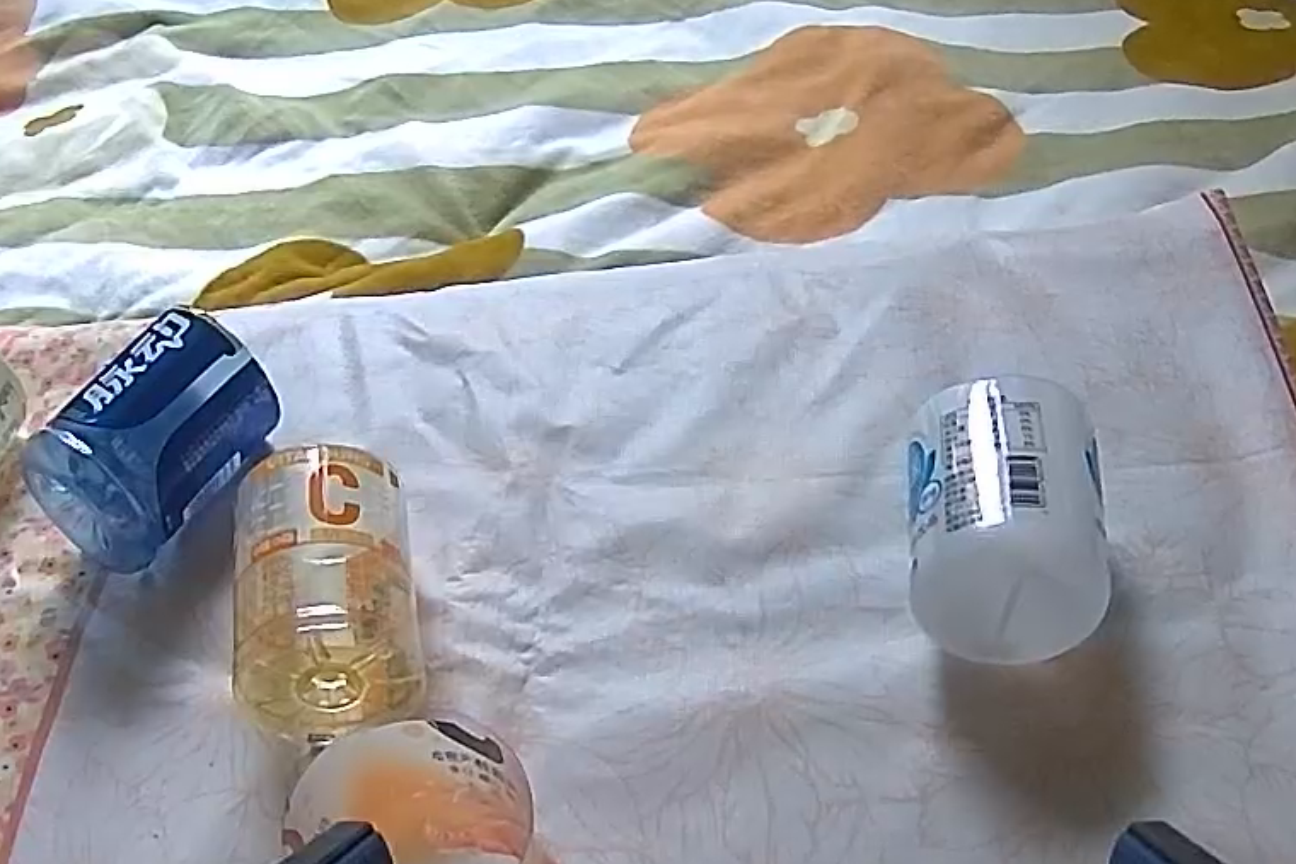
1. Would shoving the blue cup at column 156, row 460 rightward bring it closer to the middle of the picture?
yes
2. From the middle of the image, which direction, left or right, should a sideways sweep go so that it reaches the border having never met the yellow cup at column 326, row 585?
right
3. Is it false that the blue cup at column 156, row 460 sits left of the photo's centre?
no
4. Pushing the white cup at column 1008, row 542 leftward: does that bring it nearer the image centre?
yes
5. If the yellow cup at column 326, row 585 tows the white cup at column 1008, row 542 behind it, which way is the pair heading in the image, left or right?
left
